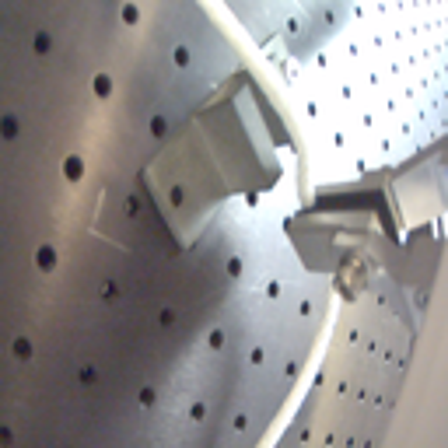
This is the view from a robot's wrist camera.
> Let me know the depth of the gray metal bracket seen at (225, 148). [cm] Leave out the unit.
13.2
